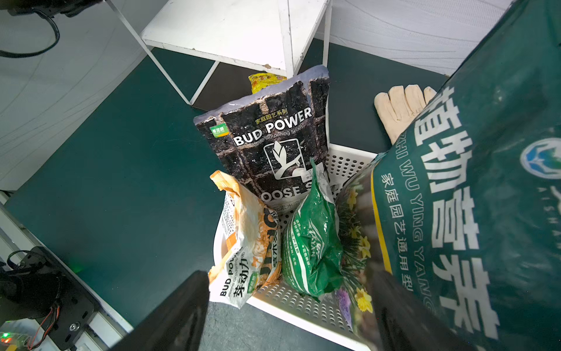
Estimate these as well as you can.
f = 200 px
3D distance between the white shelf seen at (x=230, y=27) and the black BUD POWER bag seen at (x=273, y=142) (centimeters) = 21
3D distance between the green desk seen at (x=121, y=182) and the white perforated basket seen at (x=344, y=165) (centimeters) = 49
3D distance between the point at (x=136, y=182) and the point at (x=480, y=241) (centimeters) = 55
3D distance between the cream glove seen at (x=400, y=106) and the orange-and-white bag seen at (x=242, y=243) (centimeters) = 43
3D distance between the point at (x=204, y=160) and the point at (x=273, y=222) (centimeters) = 27
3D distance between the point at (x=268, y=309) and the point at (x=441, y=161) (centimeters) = 24
